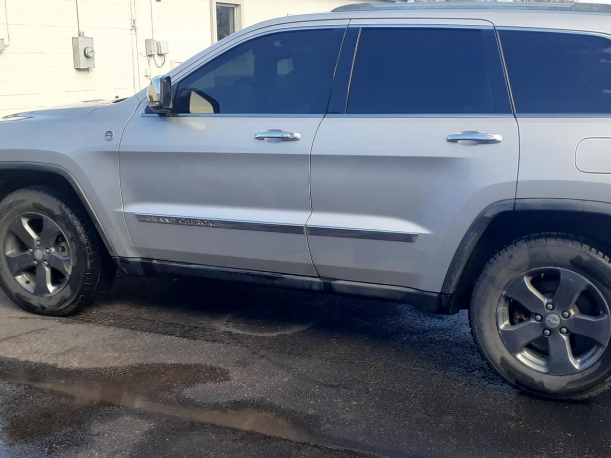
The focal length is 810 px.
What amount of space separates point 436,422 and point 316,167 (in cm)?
138

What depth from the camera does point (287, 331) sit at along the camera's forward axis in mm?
4782

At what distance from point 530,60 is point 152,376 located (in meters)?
2.43

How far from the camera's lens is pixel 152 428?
360 cm

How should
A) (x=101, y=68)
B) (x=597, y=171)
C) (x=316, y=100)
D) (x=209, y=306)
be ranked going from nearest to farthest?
(x=597, y=171), (x=316, y=100), (x=209, y=306), (x=101, y=68)

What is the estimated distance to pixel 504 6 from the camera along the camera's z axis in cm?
390

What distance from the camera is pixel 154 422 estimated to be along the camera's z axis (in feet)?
12.0

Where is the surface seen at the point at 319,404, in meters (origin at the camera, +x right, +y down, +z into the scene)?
(0.07, 0.83, 3.80)

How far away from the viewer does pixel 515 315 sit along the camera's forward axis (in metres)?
3.86

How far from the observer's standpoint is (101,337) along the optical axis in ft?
15.6

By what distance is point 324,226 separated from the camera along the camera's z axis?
408 cm

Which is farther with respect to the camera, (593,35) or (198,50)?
(198,50)

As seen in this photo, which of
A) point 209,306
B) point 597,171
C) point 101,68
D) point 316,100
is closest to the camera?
point 597,171

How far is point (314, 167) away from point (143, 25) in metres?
13.1

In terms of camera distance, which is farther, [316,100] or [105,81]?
[105,81]

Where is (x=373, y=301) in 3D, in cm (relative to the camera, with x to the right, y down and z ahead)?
(45, 49, 536)

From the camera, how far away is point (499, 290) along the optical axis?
3733 mm

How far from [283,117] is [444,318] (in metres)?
1.71

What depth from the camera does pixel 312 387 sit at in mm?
3989

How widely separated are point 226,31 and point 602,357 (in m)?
16.8

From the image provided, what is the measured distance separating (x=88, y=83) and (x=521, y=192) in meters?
12.7

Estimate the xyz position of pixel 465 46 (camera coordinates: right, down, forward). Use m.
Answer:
(0.77, -0.89, 3.87)

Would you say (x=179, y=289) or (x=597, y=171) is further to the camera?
(x=179, y=289)
